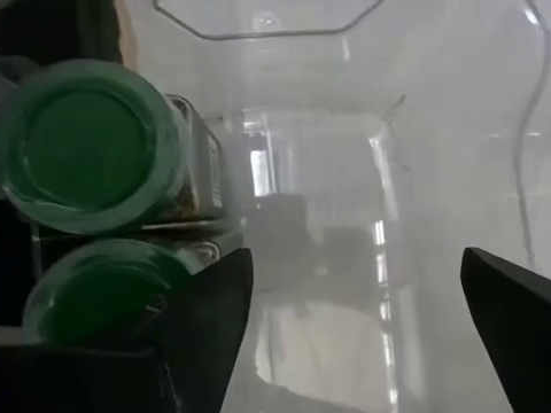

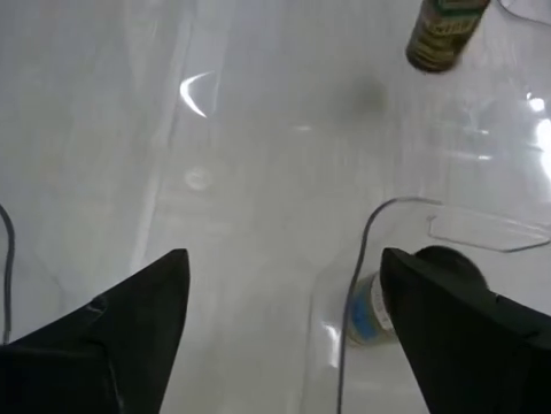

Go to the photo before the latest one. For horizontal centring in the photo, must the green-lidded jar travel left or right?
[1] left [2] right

[2] right

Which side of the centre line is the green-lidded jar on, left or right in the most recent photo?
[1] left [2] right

[2] right

